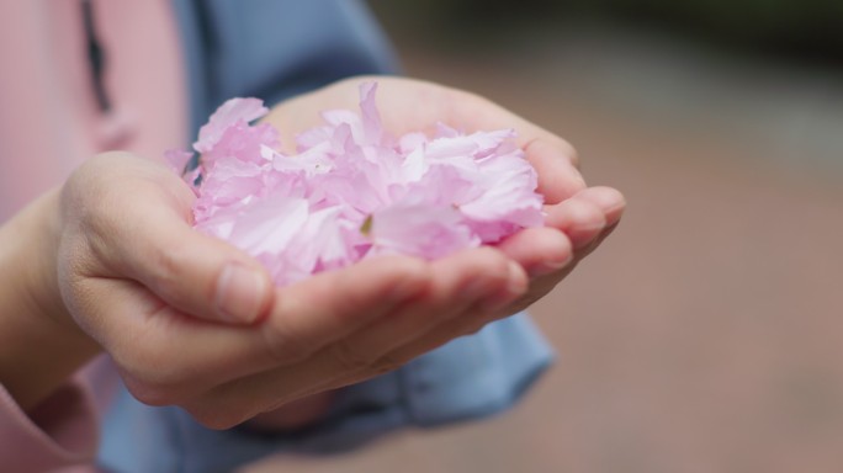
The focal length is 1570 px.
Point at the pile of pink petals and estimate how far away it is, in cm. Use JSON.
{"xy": [356, 190], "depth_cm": 43.0}
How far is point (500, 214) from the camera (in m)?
0.42
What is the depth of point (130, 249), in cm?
38.8
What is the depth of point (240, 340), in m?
0.38
